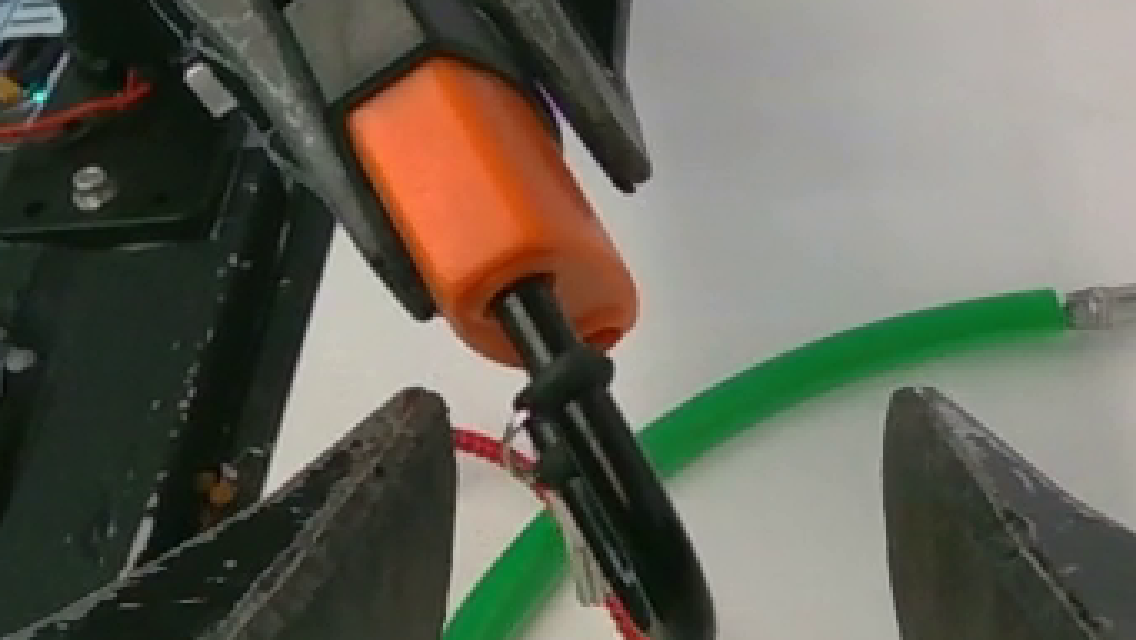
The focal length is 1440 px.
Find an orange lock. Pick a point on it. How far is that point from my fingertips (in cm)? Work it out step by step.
Where the fingertips would meet: pixel (661, 412), depth ≈ 14.9 cm
Orange lock: pixel (454, 145), depth ≈ 15.8 cm
Forward = object depth − fingertip depth = 15.8 − 14.9 = 0.9 cm
Right of the fingertips ≈ -2.3 cm
Down from the fingertips ≈ -2.8 cm
Distance = √(forward² + right² + down²) = √(0.9² + (-2.3)² + (-2.8)²) = 3.7 cm
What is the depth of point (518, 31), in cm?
18.0
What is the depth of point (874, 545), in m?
0.331
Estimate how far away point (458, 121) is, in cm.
15.9
